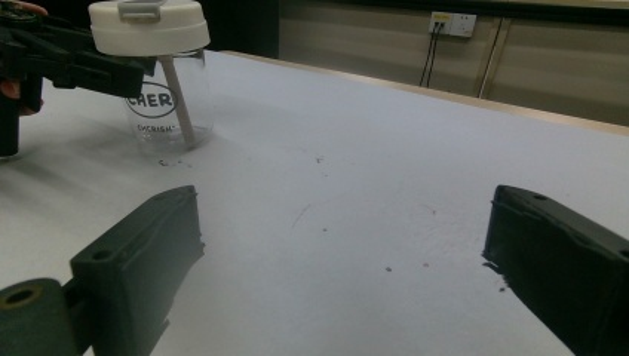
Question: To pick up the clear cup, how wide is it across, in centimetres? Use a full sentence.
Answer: To grasp the clear cup, the gripper must open about 6.2 cm.

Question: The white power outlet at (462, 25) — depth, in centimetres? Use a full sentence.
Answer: The distance between the camera and the white power outlet at (462, 25) comes out to 127.6 cm.

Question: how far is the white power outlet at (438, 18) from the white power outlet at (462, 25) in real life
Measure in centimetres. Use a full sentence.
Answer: The real-world distance between the white power outlet at (462, 25) and the white power outlet at (438, 18) is approximately 9.8 cm.

